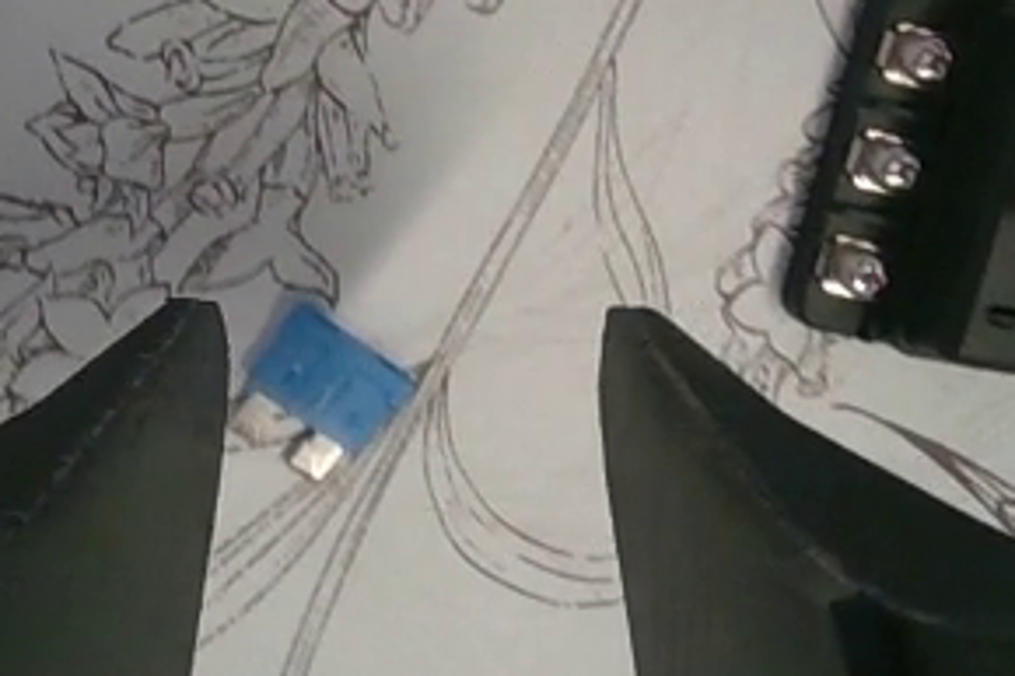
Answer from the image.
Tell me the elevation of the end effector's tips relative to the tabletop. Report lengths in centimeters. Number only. 3.0
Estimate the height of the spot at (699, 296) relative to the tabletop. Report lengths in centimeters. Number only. 0.0
